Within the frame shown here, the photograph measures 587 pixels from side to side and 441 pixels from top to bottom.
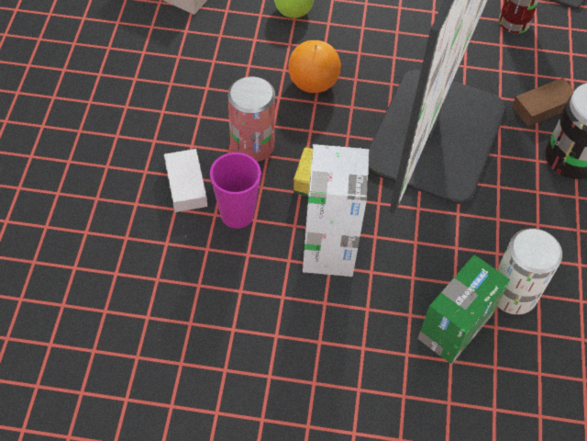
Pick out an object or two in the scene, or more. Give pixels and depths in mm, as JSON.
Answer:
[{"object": "cup", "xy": [236, 179], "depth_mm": 1209}, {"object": "box", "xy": [185, 180], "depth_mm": 1235}, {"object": "monitor", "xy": [455, 125], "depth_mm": 1324}]

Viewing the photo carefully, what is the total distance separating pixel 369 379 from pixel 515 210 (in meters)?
0.346

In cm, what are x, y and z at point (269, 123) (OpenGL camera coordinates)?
(-3.4, 13.7, -122.4)

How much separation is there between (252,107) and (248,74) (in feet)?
0.681

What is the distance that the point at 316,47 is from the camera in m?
1.314

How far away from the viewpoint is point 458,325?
1046 millimetres

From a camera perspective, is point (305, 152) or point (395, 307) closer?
point (395, 307)

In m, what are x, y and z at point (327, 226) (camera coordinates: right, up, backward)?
(0.043, -0.007, -1.085)

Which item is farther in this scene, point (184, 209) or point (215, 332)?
point (184, 209)

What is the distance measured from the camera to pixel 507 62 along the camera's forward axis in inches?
55.50

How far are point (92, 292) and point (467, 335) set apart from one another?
0.498m

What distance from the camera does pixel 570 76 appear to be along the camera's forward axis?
1.398 m

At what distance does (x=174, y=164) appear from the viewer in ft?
4.096

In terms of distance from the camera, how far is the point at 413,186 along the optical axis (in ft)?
4.144

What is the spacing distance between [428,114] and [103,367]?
51.8 centimetres

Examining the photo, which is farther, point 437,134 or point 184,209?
point 437,134

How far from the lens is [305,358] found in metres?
1.122

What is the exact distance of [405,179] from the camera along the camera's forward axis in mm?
1039
